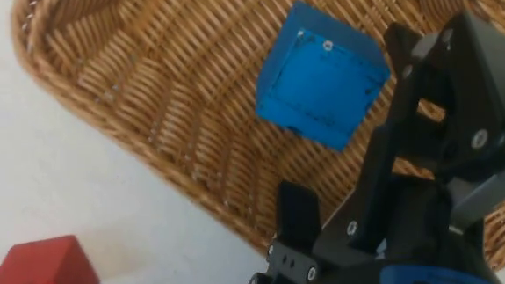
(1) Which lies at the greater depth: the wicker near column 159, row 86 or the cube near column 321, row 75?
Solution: the wicker
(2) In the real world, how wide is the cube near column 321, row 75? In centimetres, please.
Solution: around 6.1 cm
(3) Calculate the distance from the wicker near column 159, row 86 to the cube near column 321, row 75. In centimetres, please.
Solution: around 9.8 cm
